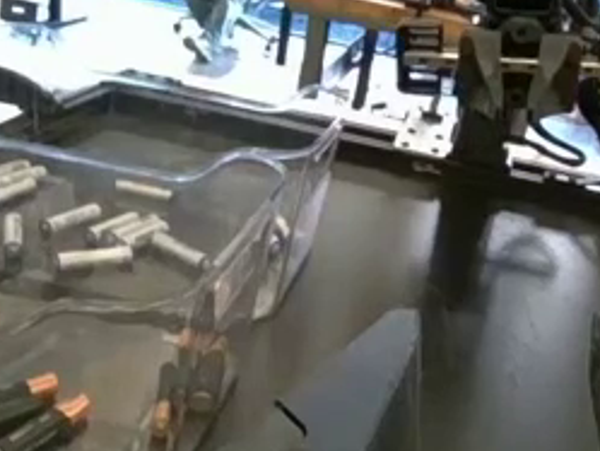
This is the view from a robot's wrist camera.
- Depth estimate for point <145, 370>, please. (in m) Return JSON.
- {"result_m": 0.368}
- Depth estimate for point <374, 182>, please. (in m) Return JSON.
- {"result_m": 0.642}
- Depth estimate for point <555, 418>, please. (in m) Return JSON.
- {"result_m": 0.373}
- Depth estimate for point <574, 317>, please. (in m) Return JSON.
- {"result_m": 0.477}
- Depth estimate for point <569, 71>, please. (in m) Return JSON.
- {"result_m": 0.520}
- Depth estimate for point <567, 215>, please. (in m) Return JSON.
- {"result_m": 0.630}
